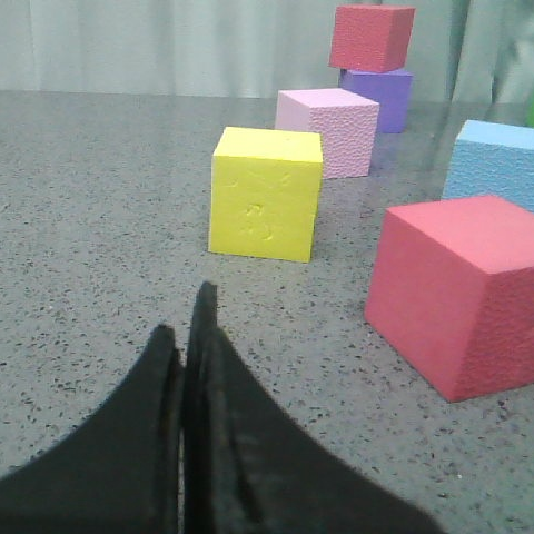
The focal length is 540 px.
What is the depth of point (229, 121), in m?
0.614
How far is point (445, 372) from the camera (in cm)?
21.7
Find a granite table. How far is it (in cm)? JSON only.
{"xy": [6, 223], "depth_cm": 35.9}
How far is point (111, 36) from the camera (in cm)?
70.2
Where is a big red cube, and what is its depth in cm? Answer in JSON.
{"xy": [468, 292], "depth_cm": 20.2}
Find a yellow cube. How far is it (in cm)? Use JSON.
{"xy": [266, 193], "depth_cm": 30.4}
